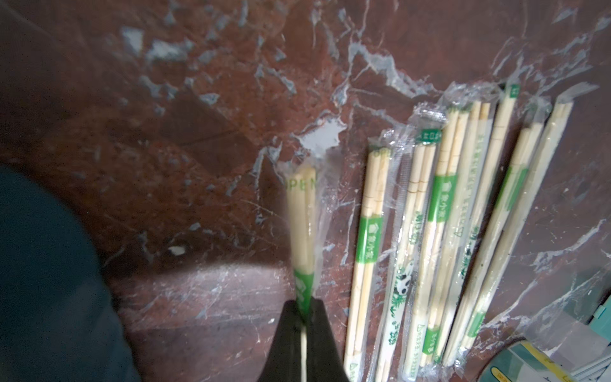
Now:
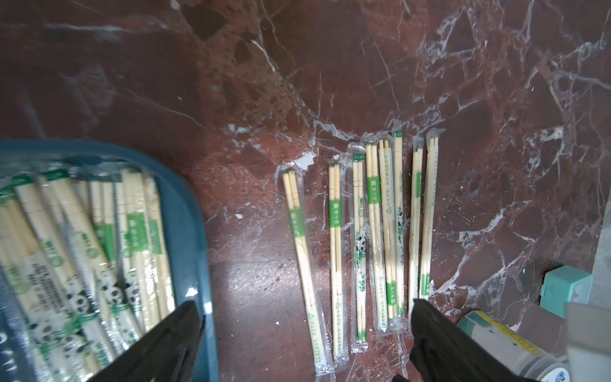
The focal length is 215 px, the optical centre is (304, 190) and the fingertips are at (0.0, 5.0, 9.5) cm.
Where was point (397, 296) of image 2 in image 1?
[438, 343]
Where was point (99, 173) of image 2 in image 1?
out of view
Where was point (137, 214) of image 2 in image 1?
out of view
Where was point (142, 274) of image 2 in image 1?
out of view
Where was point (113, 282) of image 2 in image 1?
out of view
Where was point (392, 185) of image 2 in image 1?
[476, 191]
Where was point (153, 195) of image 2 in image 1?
out of view
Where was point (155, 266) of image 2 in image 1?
out of view
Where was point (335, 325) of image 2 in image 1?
out of view
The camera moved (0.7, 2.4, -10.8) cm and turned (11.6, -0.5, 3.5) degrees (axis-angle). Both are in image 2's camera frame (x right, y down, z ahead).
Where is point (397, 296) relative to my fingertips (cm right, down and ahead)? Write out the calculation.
Match in image 1: (438, 343)
Lens distortion: small
Corrected for the turn = (438, 343) rotated by (-11.6, 0.5, -3.5) degrees = (479, 411)
Disparity in y = 411 - 296 = 115 px
Pixels from centre = 411 - 190 = 221 px
Depth = (focal length × move down - pixels from centre × move ahead) / disparity = (215 × 2.4 - 221 × (-10.8)) / 115 = (516 - (-2386.8)) / 115 = 2902.8 / 115 = 25.2 cm
Right of the camera ≈ 11.0 cm
Down from the camera ≈ 11.7 cm
From the fingertips = (right, down, depth) - fingertips = (11.0, 11.7, 25.2) - (0.0, 5.0, 9.5) = (11.0, 6.7, 15.7) cm
Is that point where the fingertips would close? no
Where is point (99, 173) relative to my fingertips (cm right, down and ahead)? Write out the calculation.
Match in image 1: out of view, so can't triangulate
Depth ≈ 15.5 cm
Right of the camera = (x - centre x) × depth / focal length = (99 - 304) × 15.5 / 215 = -14.8 cm
Down from the camera = (y - centre y) × depth / focal length = (173 - 190) × 15.5 / 215 = -1.2 cm
From the fingertips = (right, down, depth) - fingertips = (-14.8, -1.2, 15.5) - (0.0, 5.0, 9.5) = (-14.8, -6.2, 6.0) cm
Is that point where the fingertips would close? no
